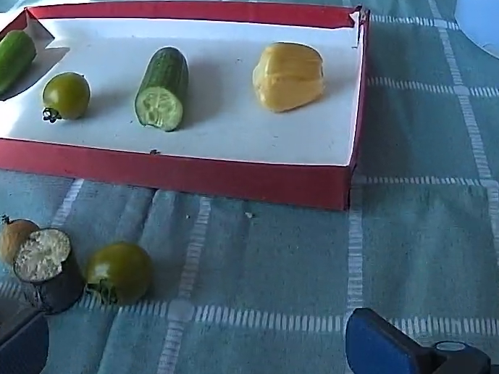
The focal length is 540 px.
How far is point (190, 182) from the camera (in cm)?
32.3
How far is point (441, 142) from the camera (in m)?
0.343
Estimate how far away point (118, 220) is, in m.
0.326
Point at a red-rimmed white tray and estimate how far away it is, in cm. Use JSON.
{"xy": [261, 169], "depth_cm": 29.7}
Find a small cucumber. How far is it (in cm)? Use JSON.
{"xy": [160, 101], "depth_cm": 36.4}
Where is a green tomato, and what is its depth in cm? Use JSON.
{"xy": [67, 90], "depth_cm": 37.7}
